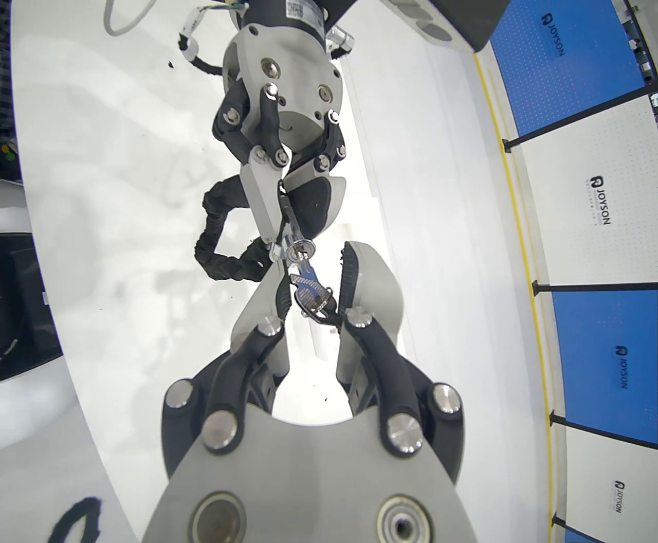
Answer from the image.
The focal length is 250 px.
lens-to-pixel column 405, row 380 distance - 7 centimeters
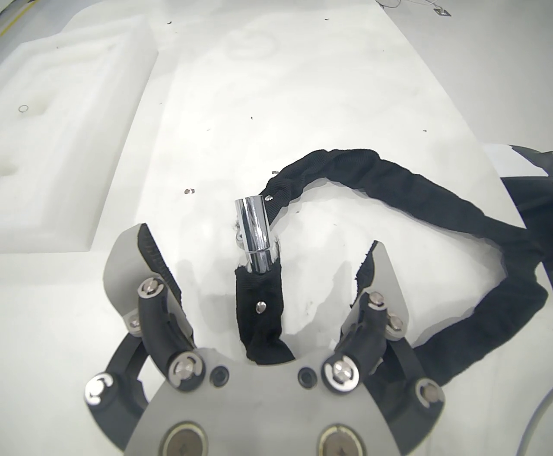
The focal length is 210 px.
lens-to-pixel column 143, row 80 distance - 25 centimeters
